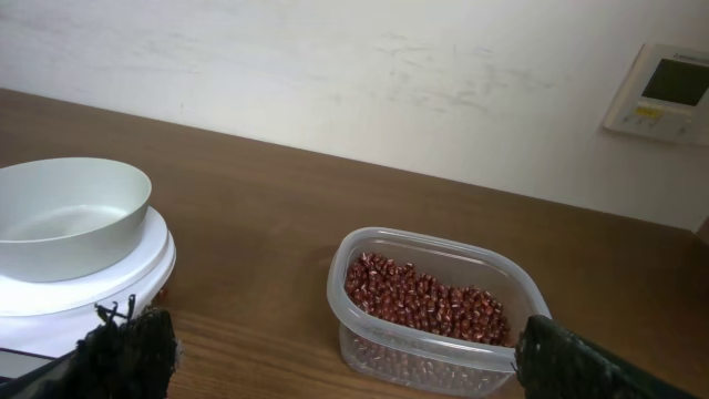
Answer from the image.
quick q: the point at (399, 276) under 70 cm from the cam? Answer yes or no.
Yes.
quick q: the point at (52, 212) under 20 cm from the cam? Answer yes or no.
No.
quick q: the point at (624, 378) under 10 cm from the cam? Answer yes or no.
Yes.
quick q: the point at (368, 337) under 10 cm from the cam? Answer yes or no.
No.
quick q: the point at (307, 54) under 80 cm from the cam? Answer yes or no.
Yes.
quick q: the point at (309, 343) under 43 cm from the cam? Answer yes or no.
Yes.
